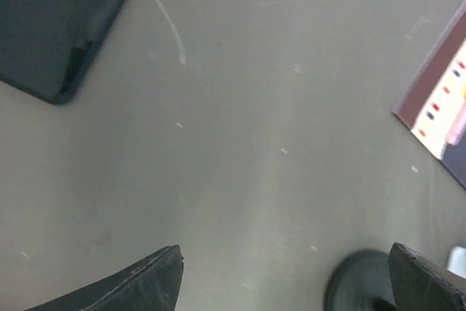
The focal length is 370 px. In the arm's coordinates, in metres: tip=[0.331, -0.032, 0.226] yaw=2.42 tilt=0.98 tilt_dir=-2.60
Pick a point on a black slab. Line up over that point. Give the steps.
Black slab: pixel (44, 35)
Spot straight below the gripper: (196, 238)
Gap right in the picture ~ -0.123 m
Gap up in the picture ~ 0.161 m
Picture right, in the arm's axes = (cos(yaw), sin(yaw)) = (cos(2.42), sin(2.42)) = (-0.751, 0.661)
Picture up, in the arm's axes = (-sin(yaw), cos(yaw)) = (-0.661, -0.751)
Move = gap right * picture right + gap up * picture up = -0.123 * (-0.751, 0.661) + 0.161 * (-0.661, -0.751) = (-0.014, -0.202) m
Target = tip + move = (0.331, -0.032) + (-0.014, -0.202) = (0.317, -0.234) m
Length of the move = sqrt((-0.014)**2 + (-0.202)**2) = 0.202 m
Lined up before moving (within 0.02 m)? 0.202 >= 0.02, so no
